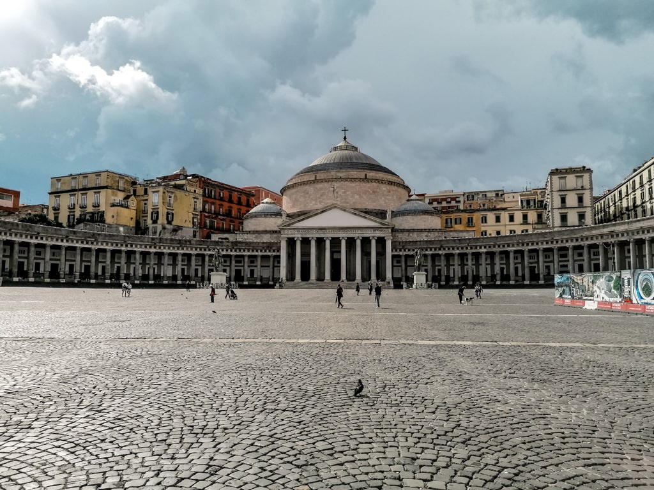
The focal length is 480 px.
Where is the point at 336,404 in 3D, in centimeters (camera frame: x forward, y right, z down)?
(597, 11, 198)

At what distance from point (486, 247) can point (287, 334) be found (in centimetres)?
5698

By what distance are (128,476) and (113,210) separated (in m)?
72.7

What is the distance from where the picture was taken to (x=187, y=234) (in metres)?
76.1

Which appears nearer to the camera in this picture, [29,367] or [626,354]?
[29,367]

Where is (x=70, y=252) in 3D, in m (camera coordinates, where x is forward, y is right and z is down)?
(61.81, -32.91, 1.02)

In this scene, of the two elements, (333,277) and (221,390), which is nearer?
(221,390)

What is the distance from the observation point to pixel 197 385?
22.6 ft

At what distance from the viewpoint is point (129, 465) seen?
4.11 m

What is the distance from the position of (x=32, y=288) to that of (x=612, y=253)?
6127 centimetres

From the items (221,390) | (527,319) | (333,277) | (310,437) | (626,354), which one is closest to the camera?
(310,437)

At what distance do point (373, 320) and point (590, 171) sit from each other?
2369 inches

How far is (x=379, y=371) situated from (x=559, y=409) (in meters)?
2.95

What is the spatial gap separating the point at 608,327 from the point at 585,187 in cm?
5718

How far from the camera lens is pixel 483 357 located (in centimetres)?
947

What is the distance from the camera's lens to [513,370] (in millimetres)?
8227

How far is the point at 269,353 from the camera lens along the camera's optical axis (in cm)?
971

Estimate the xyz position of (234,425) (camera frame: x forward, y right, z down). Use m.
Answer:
(5.14, -0.99, 1.93)

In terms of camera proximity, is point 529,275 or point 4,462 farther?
point 529,275

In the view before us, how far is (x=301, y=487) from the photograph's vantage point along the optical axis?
373cm

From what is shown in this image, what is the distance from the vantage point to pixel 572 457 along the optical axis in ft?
14.4

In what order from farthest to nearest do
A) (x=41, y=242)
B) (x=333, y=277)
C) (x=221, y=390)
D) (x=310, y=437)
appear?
(x=333, y=277), (x=41, y=242), (x=221, y=390), (x=310, y=437)

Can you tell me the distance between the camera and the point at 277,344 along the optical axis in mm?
10953
